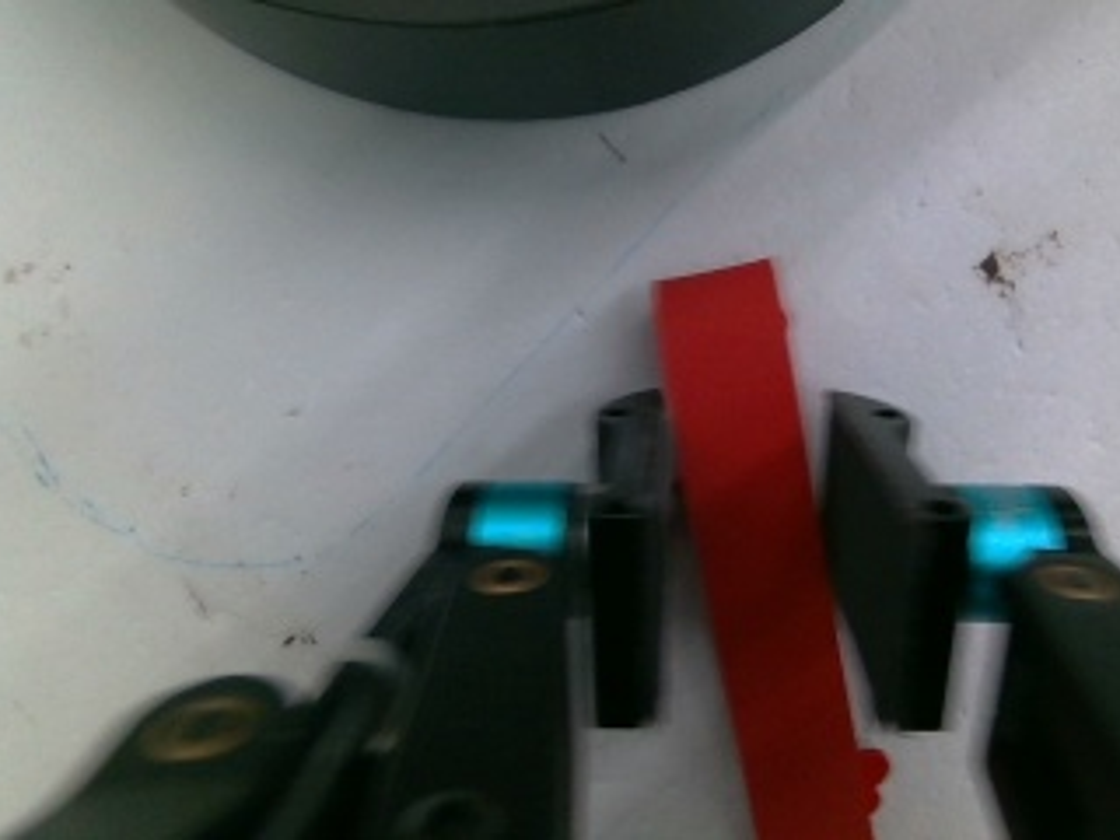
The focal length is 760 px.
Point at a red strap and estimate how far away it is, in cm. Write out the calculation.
Pixel: (719, 320)
Opposite edges: (705, 570), (819, 549)
Size in pixels = √((819 − 705)² + (570 − 549)²) = 116 px
Actual size ≈ 1.4 cm
Distance from the camera = focal length × actual size / size in pixels = 760 × 1.4 / 116 = 9.2 cm
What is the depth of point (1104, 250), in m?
0.110
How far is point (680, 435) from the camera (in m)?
0.089
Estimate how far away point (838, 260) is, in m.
0.110
